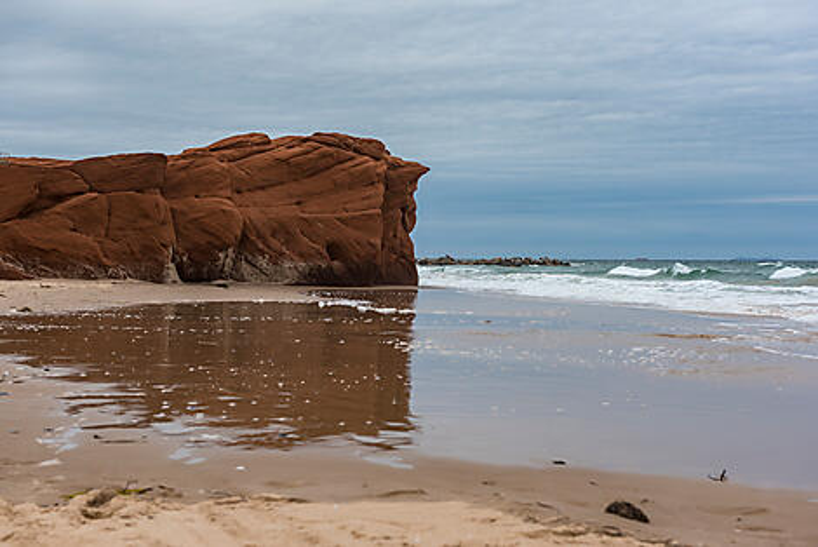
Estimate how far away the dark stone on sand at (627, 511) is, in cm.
415.4
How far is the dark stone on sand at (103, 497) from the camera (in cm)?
407.6
